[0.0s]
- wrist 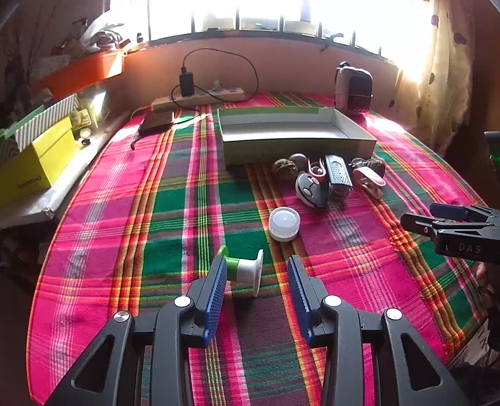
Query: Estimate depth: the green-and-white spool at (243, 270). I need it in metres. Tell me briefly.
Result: I'd say 0.127 meters.
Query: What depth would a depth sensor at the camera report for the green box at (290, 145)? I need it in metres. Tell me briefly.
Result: 0.265 meters from the camera.
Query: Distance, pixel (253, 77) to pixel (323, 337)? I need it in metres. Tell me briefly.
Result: Around 0.699 meters.
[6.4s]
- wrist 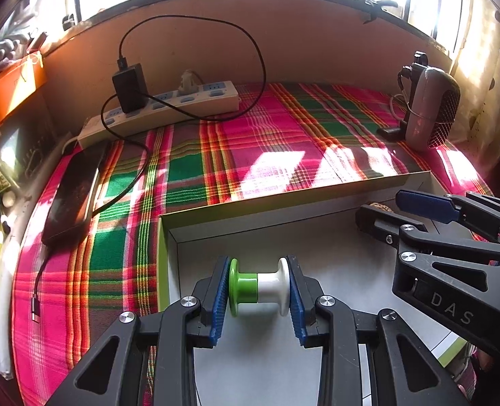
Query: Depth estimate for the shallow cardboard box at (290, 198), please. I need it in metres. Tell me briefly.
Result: 0.135 meters, roughly.
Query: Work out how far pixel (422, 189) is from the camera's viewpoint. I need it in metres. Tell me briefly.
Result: I'd say 0.162 meters.
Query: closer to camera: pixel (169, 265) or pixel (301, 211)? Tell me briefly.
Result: Pixel (169, 265) is nearer the lens.
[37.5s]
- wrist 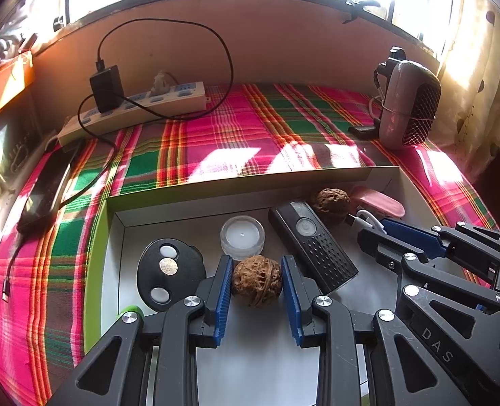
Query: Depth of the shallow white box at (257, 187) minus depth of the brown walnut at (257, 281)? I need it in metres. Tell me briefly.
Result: Depth difference is 0.038 meters.
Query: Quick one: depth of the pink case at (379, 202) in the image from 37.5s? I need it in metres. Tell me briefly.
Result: Around 0.138 meters.
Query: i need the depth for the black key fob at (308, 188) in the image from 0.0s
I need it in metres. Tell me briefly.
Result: It's about 0.207 meters away.
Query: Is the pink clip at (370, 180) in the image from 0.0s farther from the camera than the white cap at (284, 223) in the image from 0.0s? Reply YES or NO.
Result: YES.
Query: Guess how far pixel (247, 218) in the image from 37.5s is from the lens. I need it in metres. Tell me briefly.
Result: Its depth is about 0.130 meters.
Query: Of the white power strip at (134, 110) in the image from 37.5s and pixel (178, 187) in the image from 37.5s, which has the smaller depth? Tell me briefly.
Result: Pixel (178, 187) in the image from 37.5s is closer to the camera.
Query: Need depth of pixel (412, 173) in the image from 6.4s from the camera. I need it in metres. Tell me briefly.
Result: It's 0.144 meters away.
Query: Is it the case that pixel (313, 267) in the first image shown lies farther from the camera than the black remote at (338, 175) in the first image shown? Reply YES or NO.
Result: NO.
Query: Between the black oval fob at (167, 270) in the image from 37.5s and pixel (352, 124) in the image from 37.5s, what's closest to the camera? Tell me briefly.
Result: The black oval fob at (167, 270) in the image from 37.5s, it seems.
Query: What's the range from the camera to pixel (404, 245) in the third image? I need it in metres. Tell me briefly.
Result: It's about 0.096 meters away.
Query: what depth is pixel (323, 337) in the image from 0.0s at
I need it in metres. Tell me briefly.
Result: Pixel (323, 337) in the image from 0.0s sits about 0.061 meters away.
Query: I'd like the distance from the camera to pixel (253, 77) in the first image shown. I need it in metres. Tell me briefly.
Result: Roughly 0.591 meters.
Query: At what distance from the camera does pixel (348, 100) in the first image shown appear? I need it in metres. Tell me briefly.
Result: About 0.430 meters from the camera.
